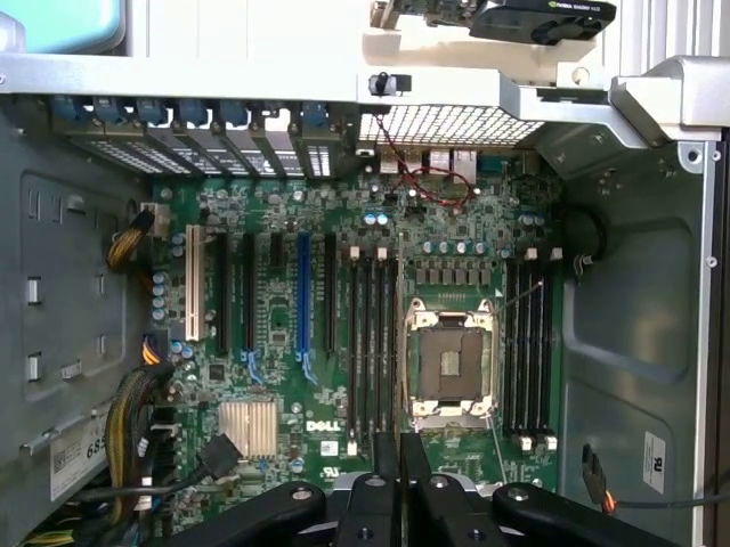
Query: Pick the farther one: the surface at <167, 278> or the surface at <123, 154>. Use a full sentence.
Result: Of the surface at <167, 278> and the surface at <123, 154>, the more remote from the camera is the surface at <167, 278>.
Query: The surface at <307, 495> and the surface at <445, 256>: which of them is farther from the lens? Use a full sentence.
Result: Of the surface at <307, 495> and the surface at <445, 256>, the one sitting further away is the surface at <445, 256>.
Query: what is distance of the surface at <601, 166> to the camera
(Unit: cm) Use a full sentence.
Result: As far as I can tell, the surface at <601, 166> is 26.5 cm from the camera.
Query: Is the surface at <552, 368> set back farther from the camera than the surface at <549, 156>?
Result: yep
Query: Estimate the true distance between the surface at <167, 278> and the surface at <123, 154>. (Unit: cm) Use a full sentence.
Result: distance from the surface at <167, 278> to the surface at <123, 154> is roughly 10.3 cm
